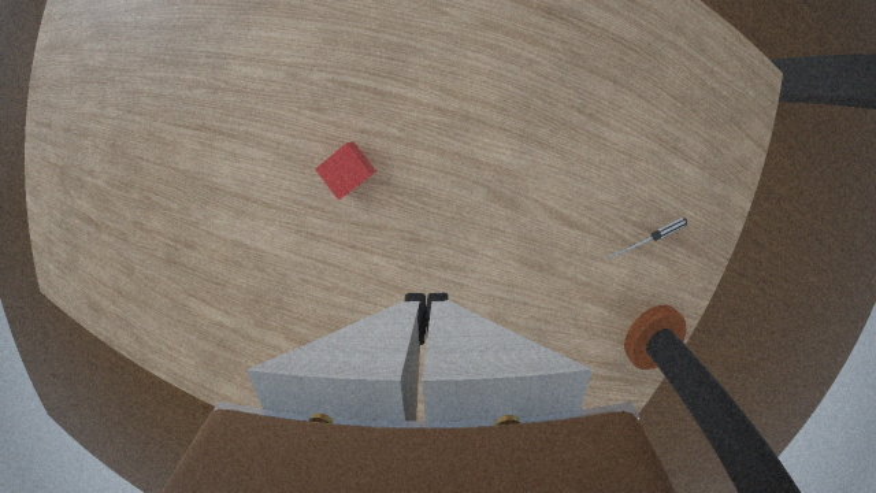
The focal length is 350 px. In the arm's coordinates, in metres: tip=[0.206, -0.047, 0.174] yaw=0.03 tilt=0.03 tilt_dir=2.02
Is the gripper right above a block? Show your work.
Block: pixel (345, 170)
Spot straight below the gripper: (439, 190)
Gap right in the image ≈ -0.084 m
Gap up in the image ≈ 0.027 m
Image right, in the arm's axes = (cos(yaw), sin(yaw)) = (cos(0.03), sin(0.03)) = (1.000, 0.030)
Image up, in the arm's axes = (-sin(yaw), cos(yaw)) = (-0.030, 1.000)
Move = gap right * image right + gap up * image up = -0.084 * (1.000, 0.030) + 0.027 * (-0.030, 1.000) = (-0.085, 0.024) m
Goal = tip + move = (0.206, -0.047) + (-0.085, 0.024) = (0.121, -0.023) m
Distance to move = sqrt((-0.085)^2 + 0.024^2) = 0.088 m
Lined up (within 0.02 m)? 0.088 >= 0.02, so no
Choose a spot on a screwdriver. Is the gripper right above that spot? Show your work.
Screwdriver: pixel (659, 234)
Spot straight below the gripper: (439, 190)
Gap right in the image ≈ 0.243 m
Gap up in the image ≈ -0.045 m
Image right, in the arm's axes = (cos(yaw), sin(yaw)) = (cos(0.03), sin(0.03)) = (1.000, 0.030)
Image up, in the arm's axes = (-sin(yaw), cos(yaw)) = (-0.030, 1.000)
Move = gap right * image right + gap up * image up = 0.243 * (1.000, 0.030) + (-0.045) * (-0.030, 1.000) = (0.244, -0.038) m
Goal = tip + move = (0.206, -0.047) + (0.244, -0.038) = (0.450, -0.085) m
Distance to move = sqrt(0.244^2 + (-0.038)^2) = 0.247 m
Lined up (within 0.02 m)? 0.247 >= 0.02, so no
